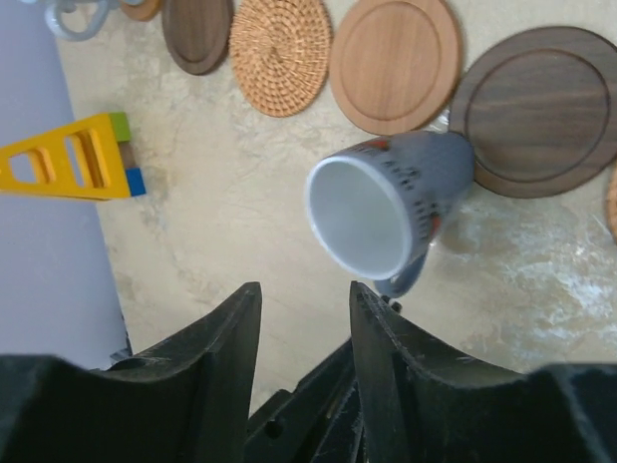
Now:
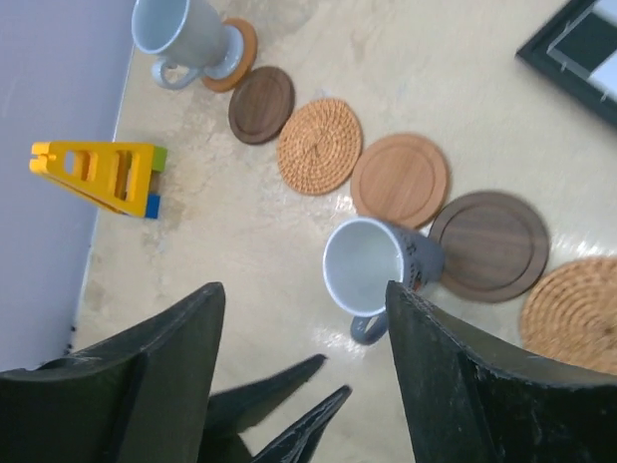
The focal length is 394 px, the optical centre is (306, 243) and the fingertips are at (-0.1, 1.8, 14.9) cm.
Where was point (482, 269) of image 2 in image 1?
[534, 152]
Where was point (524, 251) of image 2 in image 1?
[595, 110]
